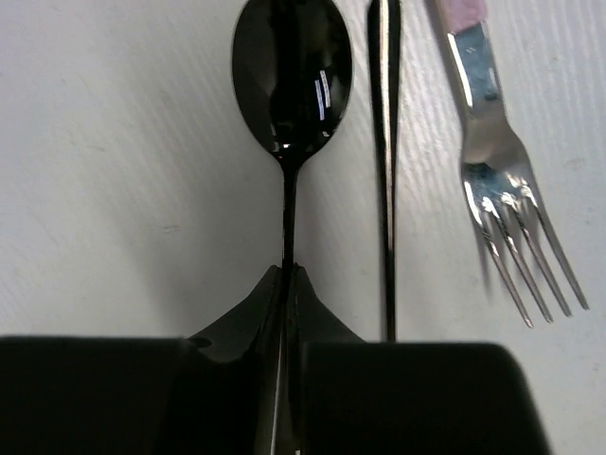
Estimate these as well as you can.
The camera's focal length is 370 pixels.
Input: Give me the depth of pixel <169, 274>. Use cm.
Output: Roughly 15.1 cm.
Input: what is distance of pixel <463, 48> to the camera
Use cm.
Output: Maybe 11.8 cm.
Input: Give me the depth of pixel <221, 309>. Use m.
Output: About 0.155 m.
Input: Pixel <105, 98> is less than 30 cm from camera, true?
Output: yes
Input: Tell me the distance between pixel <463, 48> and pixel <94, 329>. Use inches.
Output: Close to 7.1 in.
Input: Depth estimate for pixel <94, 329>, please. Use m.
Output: The depth is 0.162 m.
